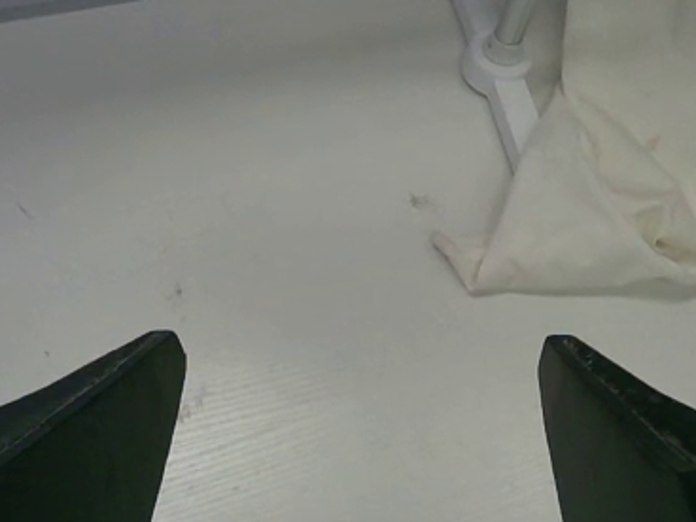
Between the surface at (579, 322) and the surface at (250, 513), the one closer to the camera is the surface at (250, 513).
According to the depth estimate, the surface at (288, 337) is 0.523 metres from the camera.
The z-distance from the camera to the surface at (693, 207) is 0.576 metres.
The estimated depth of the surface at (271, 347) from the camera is 0.519 metres.
